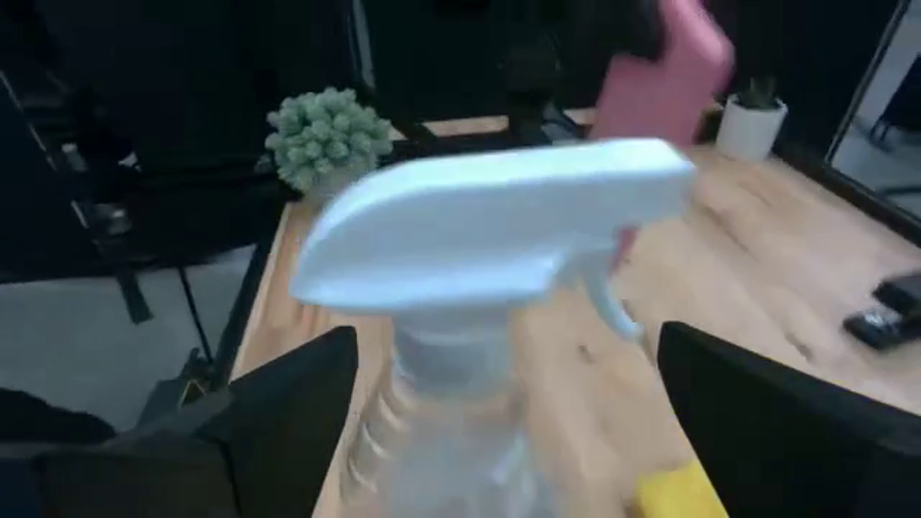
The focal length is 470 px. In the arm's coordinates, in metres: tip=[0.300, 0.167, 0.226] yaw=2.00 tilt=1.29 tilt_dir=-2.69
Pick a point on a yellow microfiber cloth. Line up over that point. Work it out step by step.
Yellow microfiber cloth: pixel (677, 495)
Where the gripper would land: below the image
Error right in the image: about 0.106 m
Error up in the image: about 0.067 m
Image right, in the arm's axes = (cos(yaw), sin(yaw)) = (cos(2.00), sin(2.00)) = (-0.416, 0.909)
Image up, in the arm's axes = (-sin(yaw), cos(yaw)) = (-0.909, -0.416)
Move = error right * image right + error up * image up = 0.106 * (-0.416, 0.909) + 0.067 * (-0.909, -0.416) = (-0.105, 0.068) m
New position = tip + move = (0.300, 0.167) + (-0.105, 0.068) = (0.195, 0.235) m
Length of the move = sqrt((-0.105)^2 + 0.068^2) = 0.125 m
Already lined up (within 0.02 m)? 0.125 >= 0.02, so no
